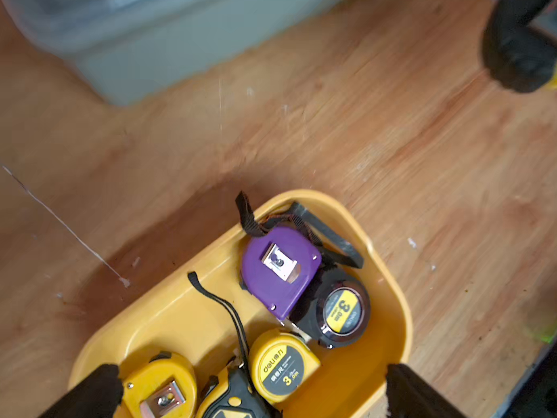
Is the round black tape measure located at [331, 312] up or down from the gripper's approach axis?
down

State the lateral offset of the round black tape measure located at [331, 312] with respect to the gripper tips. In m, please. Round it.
right 0.07 meters

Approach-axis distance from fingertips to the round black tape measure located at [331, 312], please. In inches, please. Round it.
5 inches

